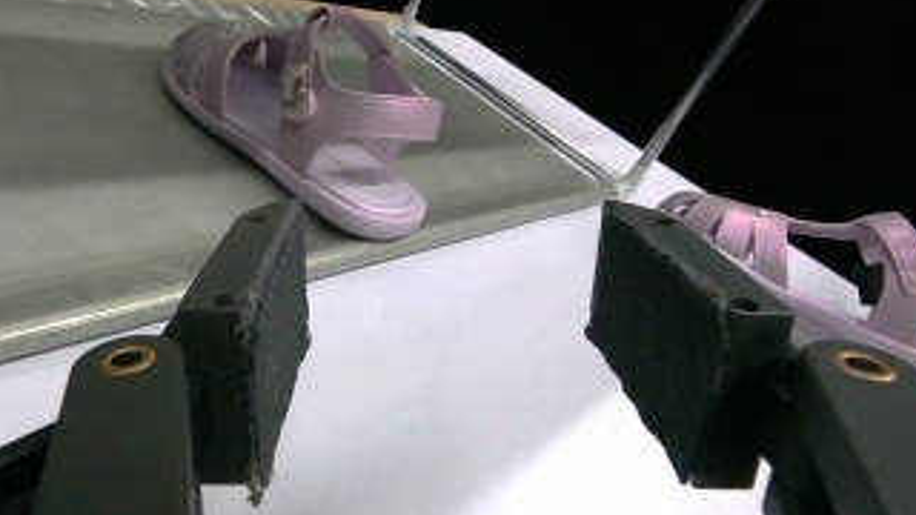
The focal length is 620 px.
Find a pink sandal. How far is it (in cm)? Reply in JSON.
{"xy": [324, 133], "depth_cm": 25.3}
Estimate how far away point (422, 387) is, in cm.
22.1
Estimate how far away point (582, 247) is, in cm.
36.3
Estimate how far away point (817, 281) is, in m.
0.47
